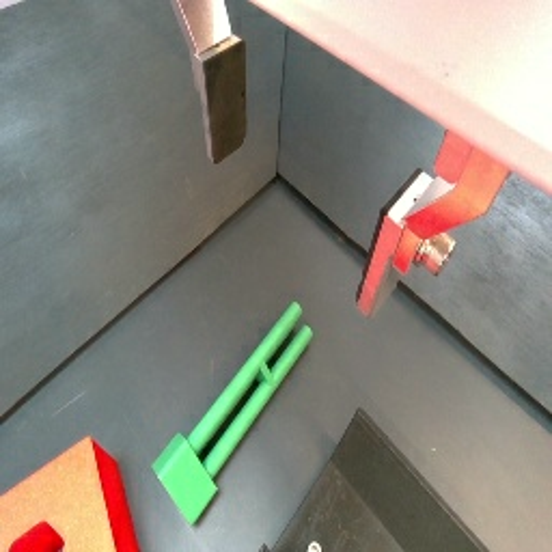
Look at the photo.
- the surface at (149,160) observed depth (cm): 32.9
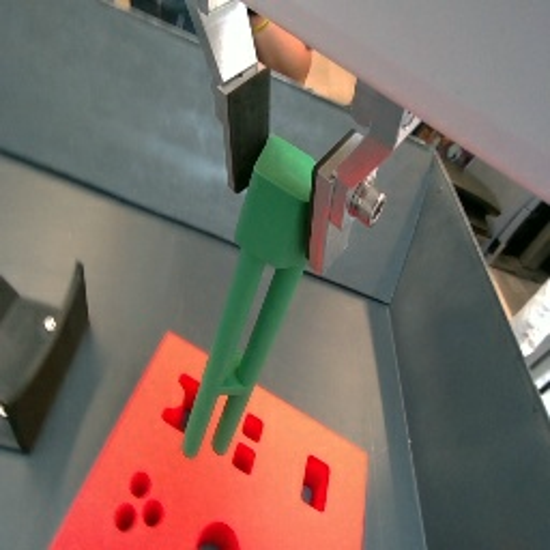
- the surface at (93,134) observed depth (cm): 49.5
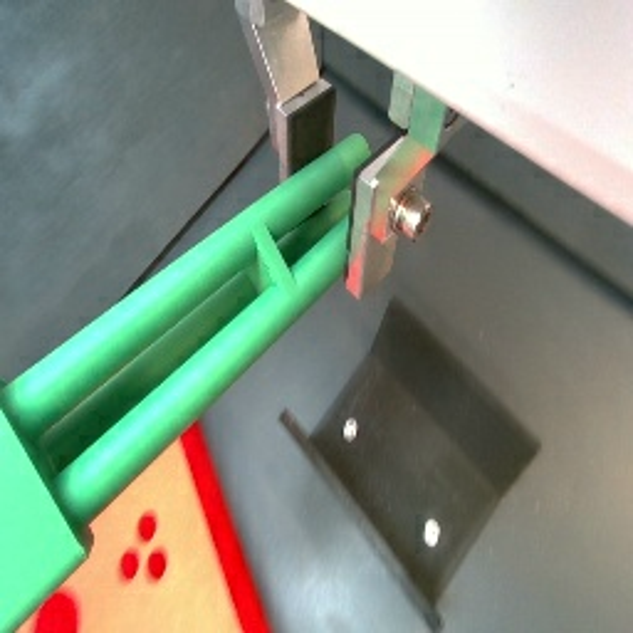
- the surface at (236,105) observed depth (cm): 38.8
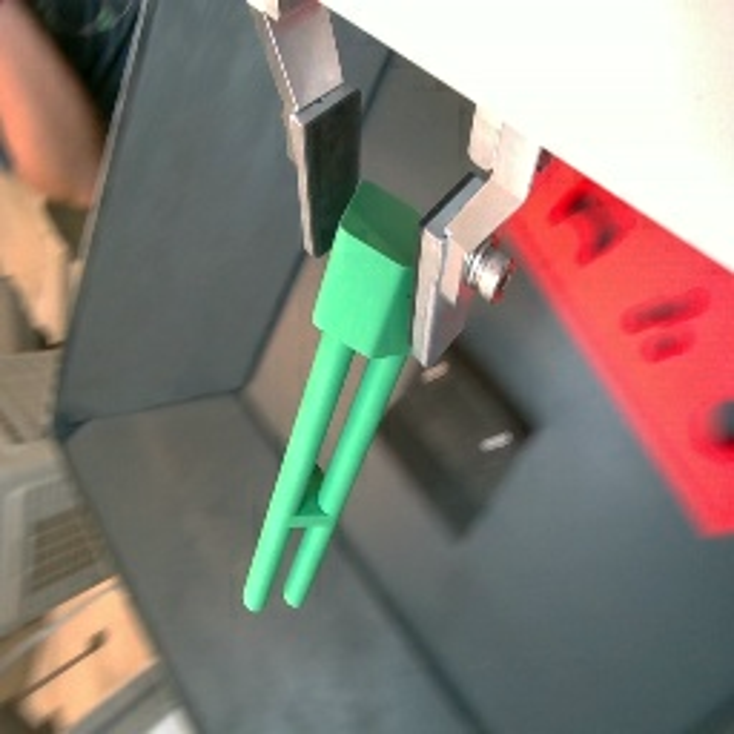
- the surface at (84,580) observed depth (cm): 103.7
